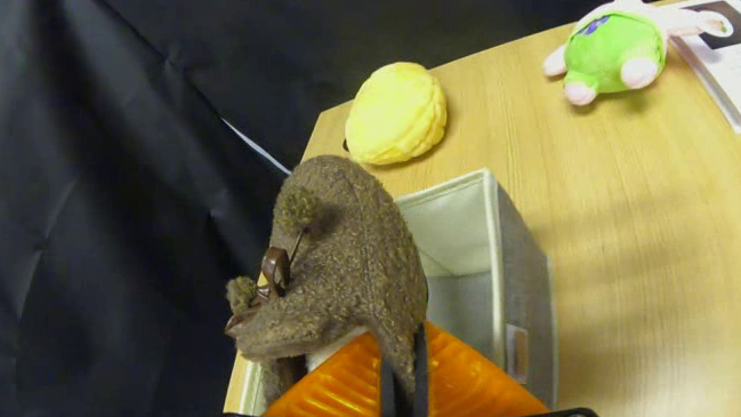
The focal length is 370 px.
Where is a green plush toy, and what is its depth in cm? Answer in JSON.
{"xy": [610, 56], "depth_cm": 35.4}
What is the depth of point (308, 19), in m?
0.722
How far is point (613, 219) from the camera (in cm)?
33.8
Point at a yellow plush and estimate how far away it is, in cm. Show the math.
Pixel: (397, 113)
Opposite edges: (349, 114), (445, 114)
Size in the image = 445 - 349 = 96 px
Real size: about 13.7 cm
Depth = focal length * real size / size in the image = 370 * 13.7 / 96 = 52.8 cm
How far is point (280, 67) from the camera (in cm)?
84.1
